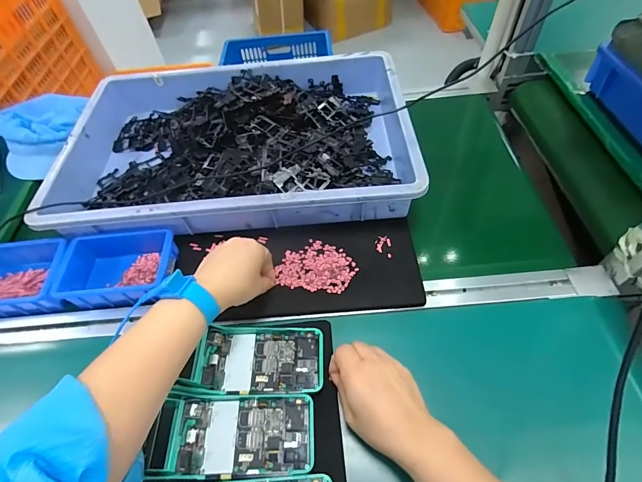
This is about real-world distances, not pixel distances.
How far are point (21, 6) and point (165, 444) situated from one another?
1344 mm

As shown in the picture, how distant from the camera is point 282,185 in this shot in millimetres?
531

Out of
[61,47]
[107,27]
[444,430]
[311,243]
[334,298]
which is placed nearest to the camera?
[444,430]

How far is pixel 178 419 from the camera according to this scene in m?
0.353

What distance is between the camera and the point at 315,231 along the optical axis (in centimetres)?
53.3

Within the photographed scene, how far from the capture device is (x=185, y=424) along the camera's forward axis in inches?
14.26

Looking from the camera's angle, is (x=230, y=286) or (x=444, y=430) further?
(x=230, y=286)

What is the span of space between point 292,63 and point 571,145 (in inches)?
20.62

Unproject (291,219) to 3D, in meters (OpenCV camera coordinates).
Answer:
(-0.043, -0.032, 0.521)

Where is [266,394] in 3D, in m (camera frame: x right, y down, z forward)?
(-0.060, 0.170, 0.394)

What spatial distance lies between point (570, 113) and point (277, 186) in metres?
0.535

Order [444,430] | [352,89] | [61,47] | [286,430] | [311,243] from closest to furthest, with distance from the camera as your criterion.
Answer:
[444,430]
[286,430]
[311,243]
[352,89]
[61,47]

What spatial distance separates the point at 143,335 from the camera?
0.308 meters

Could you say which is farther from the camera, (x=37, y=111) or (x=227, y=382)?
(x=37, y=111)

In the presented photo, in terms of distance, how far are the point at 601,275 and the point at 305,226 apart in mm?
408

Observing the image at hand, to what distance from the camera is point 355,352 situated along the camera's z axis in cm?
38.2

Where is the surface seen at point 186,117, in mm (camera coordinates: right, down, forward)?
(-243, -224, 646)

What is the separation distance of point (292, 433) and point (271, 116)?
1.581 ft

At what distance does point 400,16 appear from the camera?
2.367 metres

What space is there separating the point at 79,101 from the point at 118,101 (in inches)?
2.68

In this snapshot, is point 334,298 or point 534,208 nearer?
point 334,298

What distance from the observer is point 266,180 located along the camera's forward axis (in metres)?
0.530

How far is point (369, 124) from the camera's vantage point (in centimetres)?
65.1
